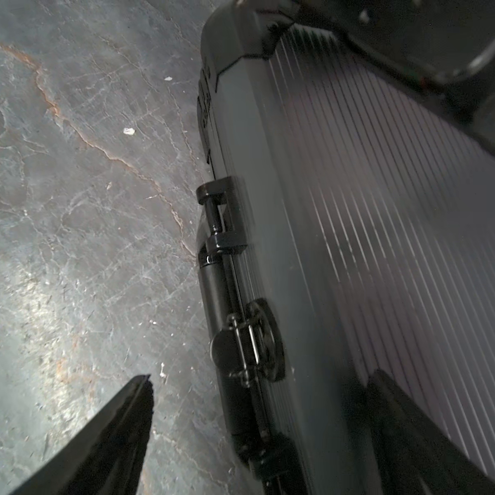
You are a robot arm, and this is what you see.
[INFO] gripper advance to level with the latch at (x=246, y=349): 21 millimeters.
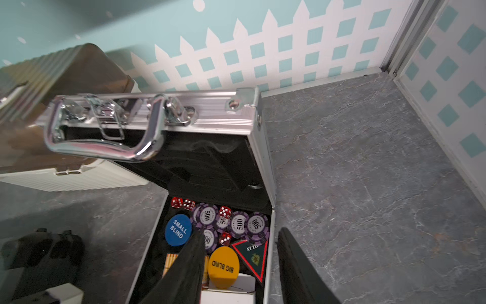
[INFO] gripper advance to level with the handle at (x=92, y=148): 42 millimeters.
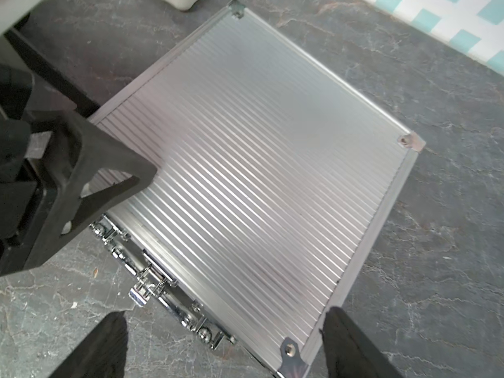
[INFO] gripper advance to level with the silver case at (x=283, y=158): 134 millimeters.
